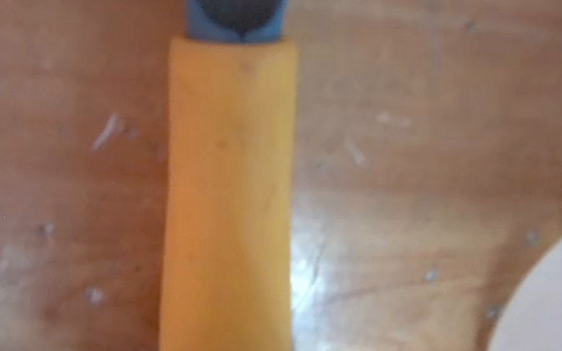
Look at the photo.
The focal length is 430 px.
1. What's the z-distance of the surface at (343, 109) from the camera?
Approximately 79 mm.
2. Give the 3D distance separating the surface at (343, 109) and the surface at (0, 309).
Approximately 74 mm.
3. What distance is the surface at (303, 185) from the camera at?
Approximately 83 mm.
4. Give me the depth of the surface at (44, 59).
Approximately 63 mm.
